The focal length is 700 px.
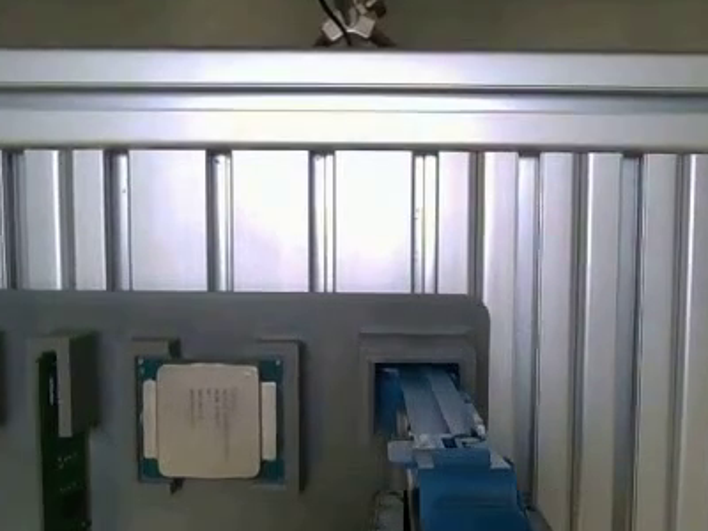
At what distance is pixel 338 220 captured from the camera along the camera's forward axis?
0.890ft

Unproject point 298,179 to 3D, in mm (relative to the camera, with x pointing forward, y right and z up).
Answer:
(272, -21, 33)

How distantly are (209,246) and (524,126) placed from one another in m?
0.130

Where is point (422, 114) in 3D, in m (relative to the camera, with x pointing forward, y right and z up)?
(0.269, 0.026, 0.058)

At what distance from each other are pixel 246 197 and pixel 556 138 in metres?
0.121

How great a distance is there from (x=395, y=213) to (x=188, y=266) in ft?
0.270

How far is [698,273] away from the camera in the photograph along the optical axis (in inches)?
10.39

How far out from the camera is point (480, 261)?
10.58 inches

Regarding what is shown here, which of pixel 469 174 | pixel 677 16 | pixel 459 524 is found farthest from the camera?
pixel 677 16

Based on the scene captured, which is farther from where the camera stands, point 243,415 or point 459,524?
point 243,415

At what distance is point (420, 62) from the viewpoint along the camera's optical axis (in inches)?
10.54

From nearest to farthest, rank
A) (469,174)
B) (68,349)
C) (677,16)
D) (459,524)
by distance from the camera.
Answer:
(459,524), (68,349), (469,174), (677,16)

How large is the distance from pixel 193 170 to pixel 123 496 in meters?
0.129

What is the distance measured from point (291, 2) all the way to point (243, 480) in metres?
0.976

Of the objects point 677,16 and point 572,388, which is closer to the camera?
point 572,388

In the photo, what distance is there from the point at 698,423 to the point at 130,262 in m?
0.232

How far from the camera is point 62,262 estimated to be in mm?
276

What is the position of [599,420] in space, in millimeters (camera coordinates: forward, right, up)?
(266, 97, -61)

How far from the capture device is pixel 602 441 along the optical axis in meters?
0.266

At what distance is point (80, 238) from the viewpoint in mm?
276

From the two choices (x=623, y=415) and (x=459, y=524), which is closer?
(x=459, y=524)

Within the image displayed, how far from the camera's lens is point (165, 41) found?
3.660 ft

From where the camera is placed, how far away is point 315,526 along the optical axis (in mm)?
267
